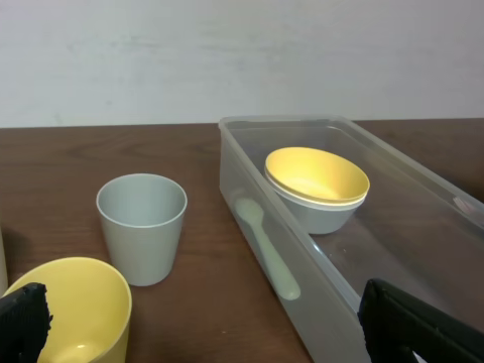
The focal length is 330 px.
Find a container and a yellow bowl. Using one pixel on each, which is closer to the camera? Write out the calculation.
Container: pixel (409, 241), depth ≈ 34.9 cm
Yellow bowl: pixel (313, 172), depth ≈ 42.0 cm
Depths: 34.9 < 42.0
Answer: container
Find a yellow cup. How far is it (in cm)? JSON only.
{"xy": [89, 298], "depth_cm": 23.2}
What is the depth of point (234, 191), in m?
0.376
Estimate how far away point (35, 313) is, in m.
0.089
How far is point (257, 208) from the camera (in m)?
0.314
